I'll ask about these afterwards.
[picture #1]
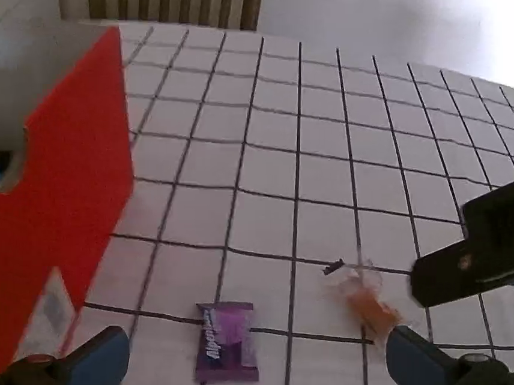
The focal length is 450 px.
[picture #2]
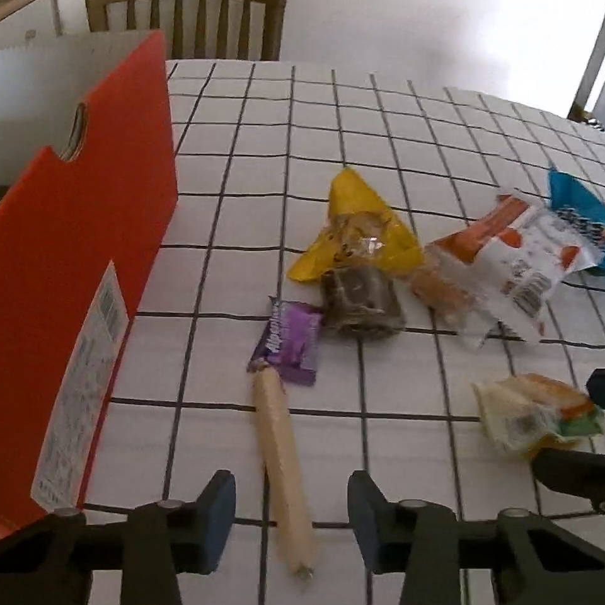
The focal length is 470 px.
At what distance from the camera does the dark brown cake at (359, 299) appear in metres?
0.187

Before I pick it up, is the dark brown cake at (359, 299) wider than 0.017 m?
Yes.

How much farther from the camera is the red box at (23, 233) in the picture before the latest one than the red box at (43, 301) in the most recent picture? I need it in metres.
0.021

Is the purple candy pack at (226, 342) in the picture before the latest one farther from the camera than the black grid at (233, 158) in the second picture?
No.

